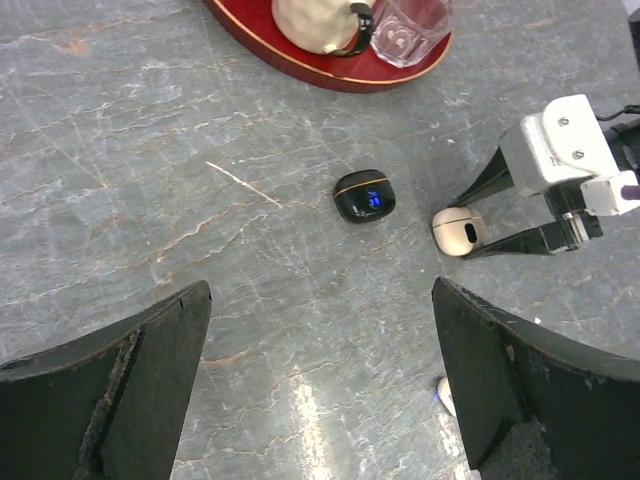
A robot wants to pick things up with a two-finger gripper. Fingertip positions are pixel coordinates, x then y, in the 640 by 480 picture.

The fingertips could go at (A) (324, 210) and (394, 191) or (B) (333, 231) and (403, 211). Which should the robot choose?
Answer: A

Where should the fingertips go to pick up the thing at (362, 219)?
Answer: [[345, 166], [375, 235]]

